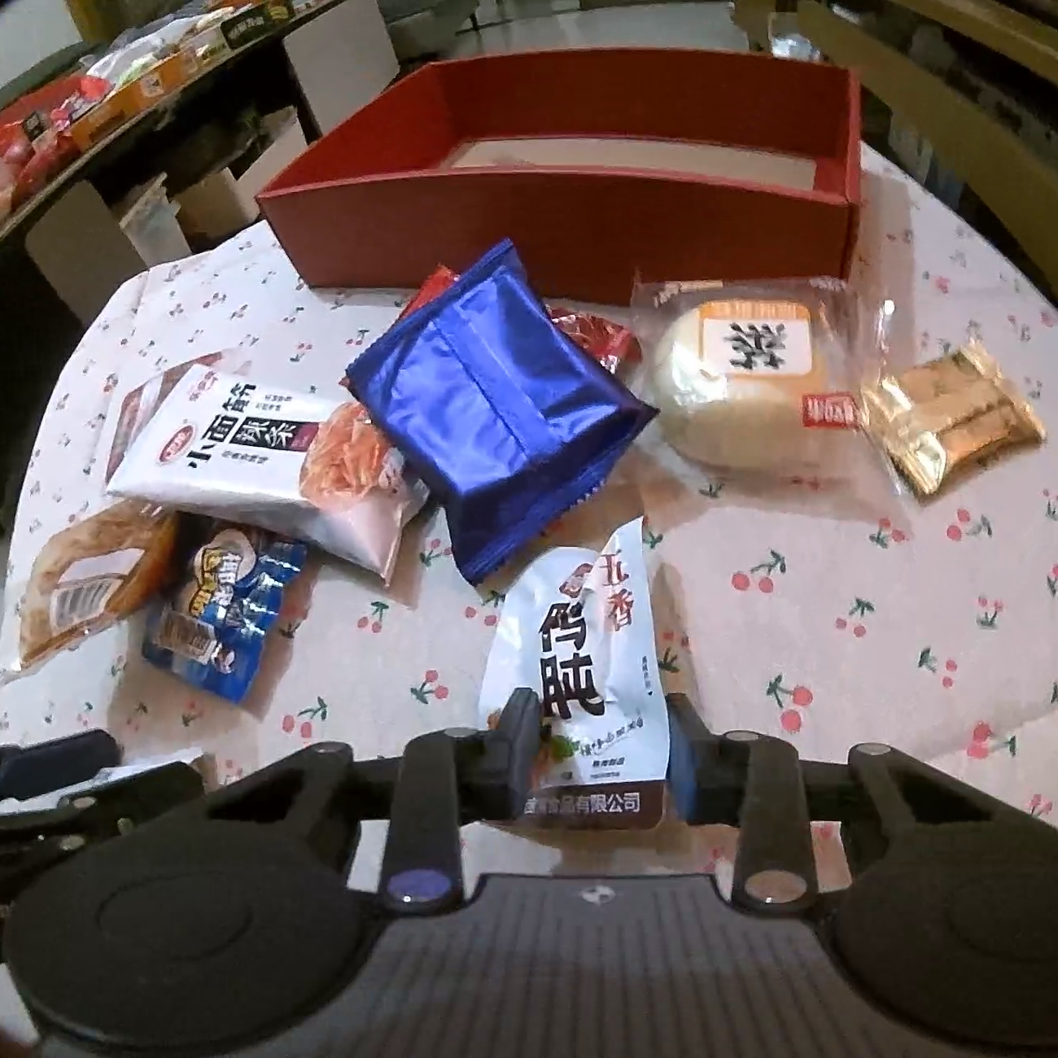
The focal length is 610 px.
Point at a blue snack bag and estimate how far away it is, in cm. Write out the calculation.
Pixel: (511, 424)
Opposite edges: (415, 470), (574, 344)
Size in pixels = sqrt((574 - 415)**2 + (470 - 344)**2) = 203 px
True size ~ 6.6 cm
Depth = focal length * true size / size in pixels = 610 * 6.6 / 203 = 19.8 cm
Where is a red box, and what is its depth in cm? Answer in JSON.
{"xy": [683, 159], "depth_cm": 30.4}
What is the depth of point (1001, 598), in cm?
17.2
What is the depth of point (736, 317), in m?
0.18
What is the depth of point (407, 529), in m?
0.21
